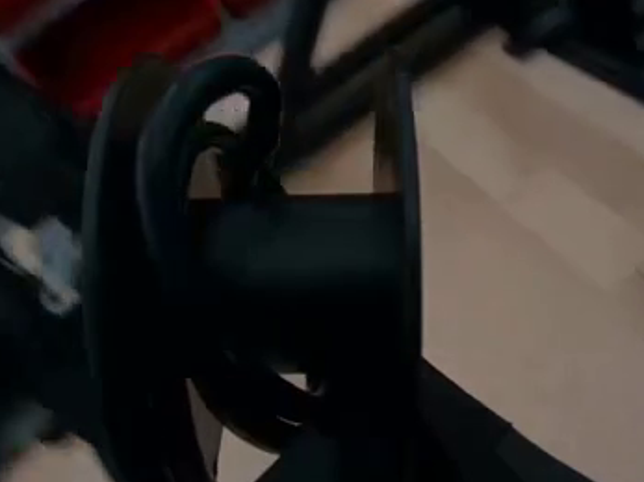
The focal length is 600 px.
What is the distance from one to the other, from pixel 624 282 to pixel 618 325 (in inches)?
1.08

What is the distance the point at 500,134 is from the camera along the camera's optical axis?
1.432 ft

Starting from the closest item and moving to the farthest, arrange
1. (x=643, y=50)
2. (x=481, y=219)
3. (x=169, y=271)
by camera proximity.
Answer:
(x=169, y=271) → (x=481, y=219) → (x=643, y=50)

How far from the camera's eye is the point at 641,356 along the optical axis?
303 millimetres

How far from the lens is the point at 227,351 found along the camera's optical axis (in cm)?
10.5

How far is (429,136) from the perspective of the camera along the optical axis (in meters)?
0.47

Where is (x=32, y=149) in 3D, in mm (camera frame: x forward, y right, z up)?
(406, -192, 60)

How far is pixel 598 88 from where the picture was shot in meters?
0.42

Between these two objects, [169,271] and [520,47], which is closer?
[169,271]

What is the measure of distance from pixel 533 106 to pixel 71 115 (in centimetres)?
33.0

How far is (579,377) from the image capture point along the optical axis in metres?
0.31

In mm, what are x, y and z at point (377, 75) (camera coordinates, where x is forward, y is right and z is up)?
(515, 47, 140)

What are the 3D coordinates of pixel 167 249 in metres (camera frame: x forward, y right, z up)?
(0.103, -0.026, -0.002)

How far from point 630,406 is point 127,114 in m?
0.28

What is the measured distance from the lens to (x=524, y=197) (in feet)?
1.29

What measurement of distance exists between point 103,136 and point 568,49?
0.44 m

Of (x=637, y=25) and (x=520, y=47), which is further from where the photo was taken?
(x=637, y=25)

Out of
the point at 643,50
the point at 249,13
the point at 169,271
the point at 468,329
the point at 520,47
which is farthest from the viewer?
the point at 249,13

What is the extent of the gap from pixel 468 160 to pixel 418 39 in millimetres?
143

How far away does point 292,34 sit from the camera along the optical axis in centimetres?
44.9

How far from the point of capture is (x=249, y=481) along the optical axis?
0.35 metres

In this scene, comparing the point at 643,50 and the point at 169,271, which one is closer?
the point at 169,271

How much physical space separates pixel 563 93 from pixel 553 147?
0.174 feet
